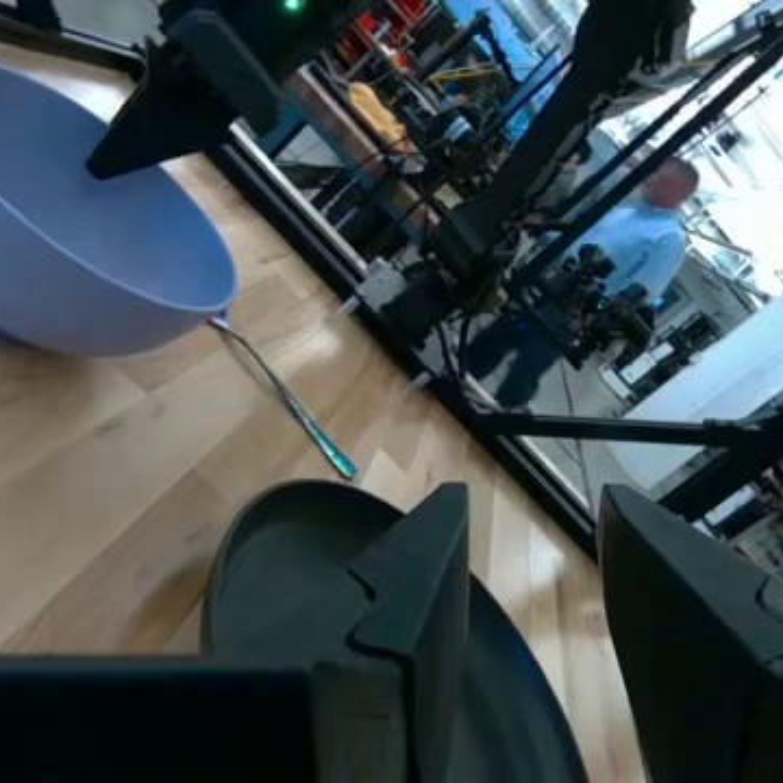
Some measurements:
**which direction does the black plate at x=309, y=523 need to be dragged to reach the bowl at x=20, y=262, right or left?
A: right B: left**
B: left

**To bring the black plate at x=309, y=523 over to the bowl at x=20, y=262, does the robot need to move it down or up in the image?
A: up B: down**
A: up

